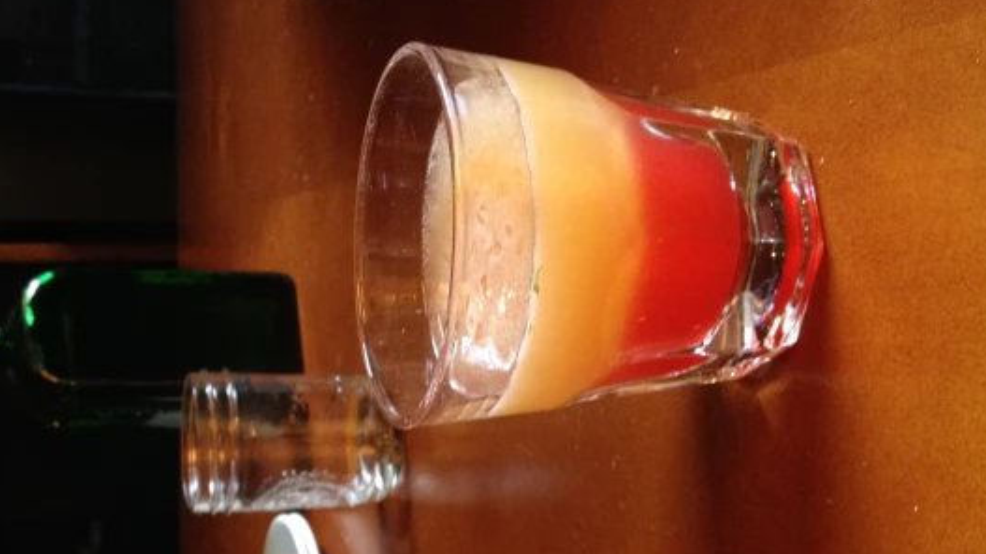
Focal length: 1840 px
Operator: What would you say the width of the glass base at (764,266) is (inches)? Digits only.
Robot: 2.3
